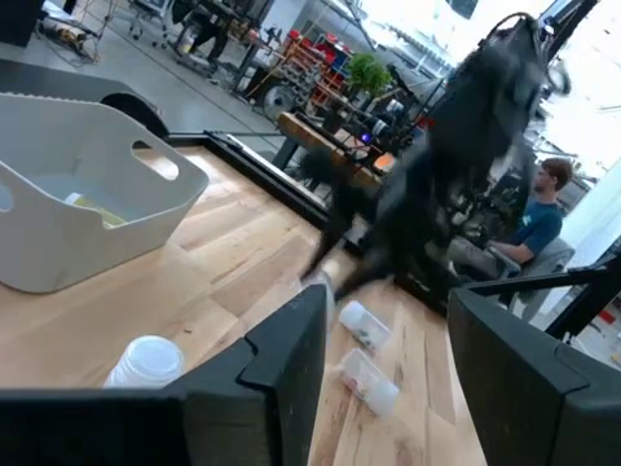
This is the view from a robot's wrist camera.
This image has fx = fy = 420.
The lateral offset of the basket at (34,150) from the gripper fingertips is 30.1 cm to the left.
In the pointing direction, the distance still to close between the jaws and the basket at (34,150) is 28.1 cm.
